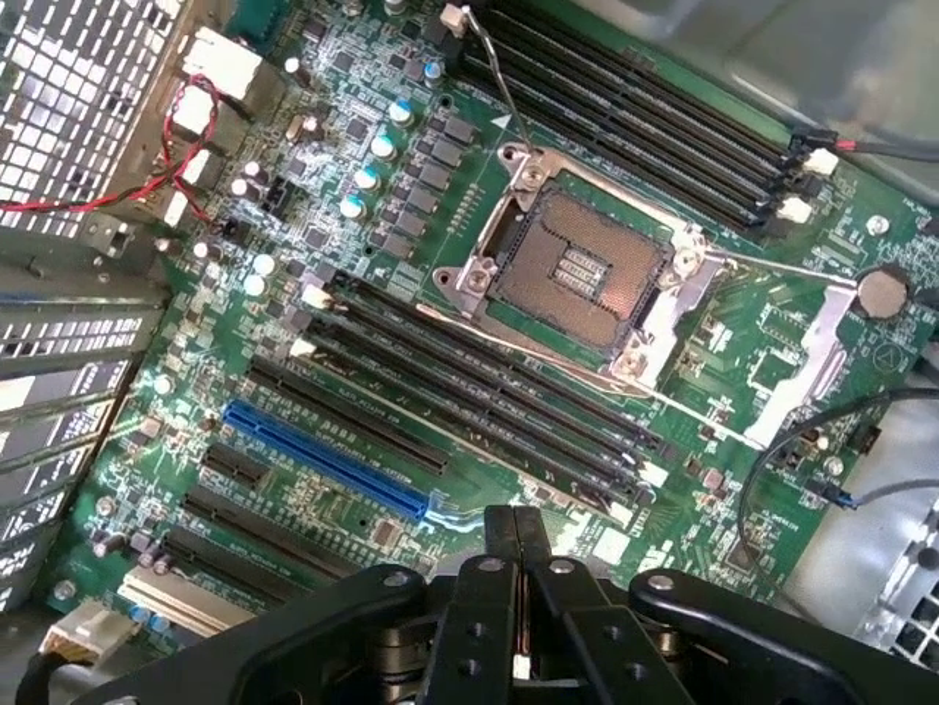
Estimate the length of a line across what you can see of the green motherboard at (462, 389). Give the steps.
True span ≈ 29.0 cm
Edge pixels: (166, 274), (815, 527)
Span in the image = √((815 - 166)² + (527 - 274)²) = 697 px
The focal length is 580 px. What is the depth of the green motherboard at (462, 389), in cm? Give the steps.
Depth = focal length × true span / span in the image = 580 × 29.0 / 697 = 24.1 cm
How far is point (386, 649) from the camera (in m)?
0.097
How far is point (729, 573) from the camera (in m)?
0.244
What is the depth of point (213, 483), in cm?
24.0
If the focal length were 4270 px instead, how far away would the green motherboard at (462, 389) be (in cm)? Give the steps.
Depth = focal length × true span / span in the image = 4270 × 29.0 / 697 = 177.7 cm
